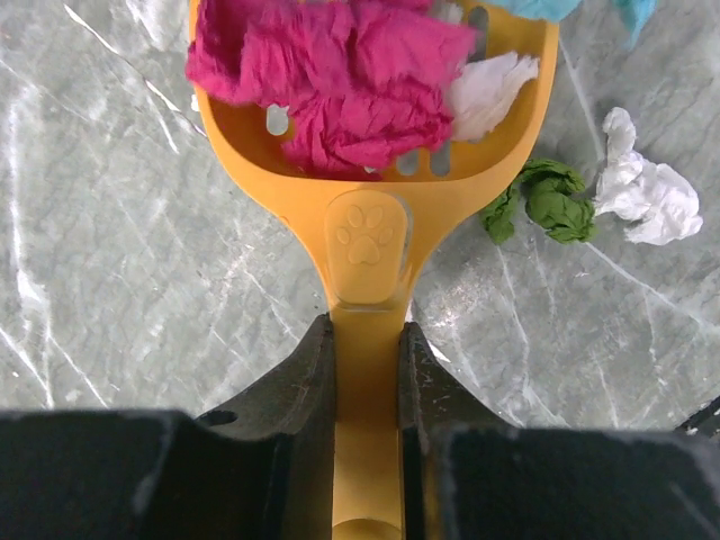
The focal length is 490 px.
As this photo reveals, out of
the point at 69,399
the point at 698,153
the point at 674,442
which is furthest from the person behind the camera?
the point at 69,399

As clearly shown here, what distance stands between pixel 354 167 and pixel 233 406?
0.263 ft

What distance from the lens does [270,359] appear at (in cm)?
23.1

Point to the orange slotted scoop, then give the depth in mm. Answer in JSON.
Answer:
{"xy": [369, 225], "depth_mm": 115}

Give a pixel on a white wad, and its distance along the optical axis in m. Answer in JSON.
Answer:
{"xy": [651, 198], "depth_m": 0.187}

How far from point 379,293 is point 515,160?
54 millimetres

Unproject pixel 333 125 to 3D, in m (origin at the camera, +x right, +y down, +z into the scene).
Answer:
(-0.007, -0.039, 0.133)

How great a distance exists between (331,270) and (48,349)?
19.4 cm

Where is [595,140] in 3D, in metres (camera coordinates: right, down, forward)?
(0.094, -0.052, 0.188)

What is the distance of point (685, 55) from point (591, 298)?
0.10 metres

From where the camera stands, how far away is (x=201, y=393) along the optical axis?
240mm

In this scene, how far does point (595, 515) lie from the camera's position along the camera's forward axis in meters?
0.03

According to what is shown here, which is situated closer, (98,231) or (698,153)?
(698,153)

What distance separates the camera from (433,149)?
0.461 ft

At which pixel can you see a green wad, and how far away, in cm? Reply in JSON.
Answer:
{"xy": [543, 199], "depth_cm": 17.9}

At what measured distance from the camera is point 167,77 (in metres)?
0.20

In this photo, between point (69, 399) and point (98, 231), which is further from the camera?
point (69, 399)

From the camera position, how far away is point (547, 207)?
0.18 m

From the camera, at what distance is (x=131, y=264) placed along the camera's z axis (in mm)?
226

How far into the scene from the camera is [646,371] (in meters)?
0.21
